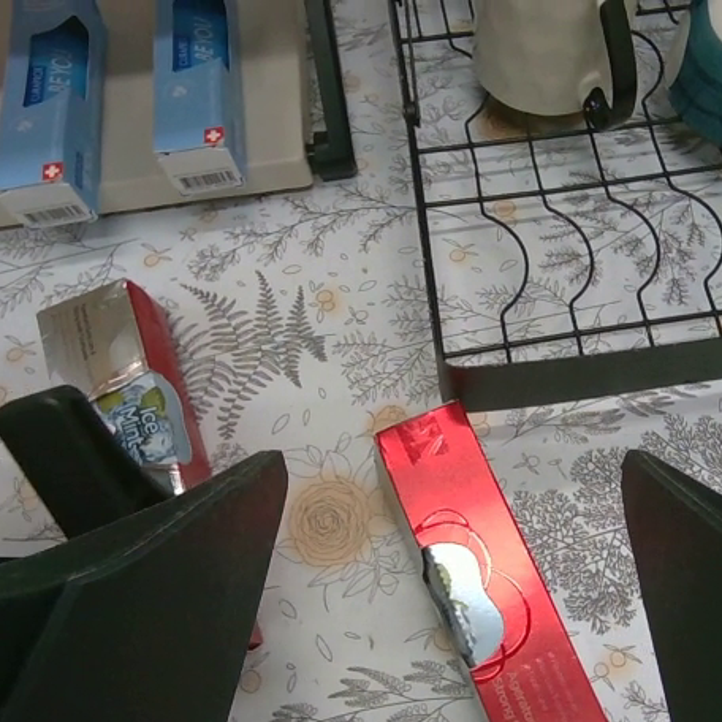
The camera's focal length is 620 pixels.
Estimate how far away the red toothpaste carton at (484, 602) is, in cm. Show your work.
Actual span ≈ 4.2 cm
Opposite edges: (445, 621), (542, 576)
Span in the image = √((542 − 445)² + (621 − 576)²) = 107 px
Depth = focal length × actual span / span in the image = 620 × 4.2 / 107 = 24.3 cm
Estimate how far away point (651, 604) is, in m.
0.126
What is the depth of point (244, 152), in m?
0.342
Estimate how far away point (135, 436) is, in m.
0.274
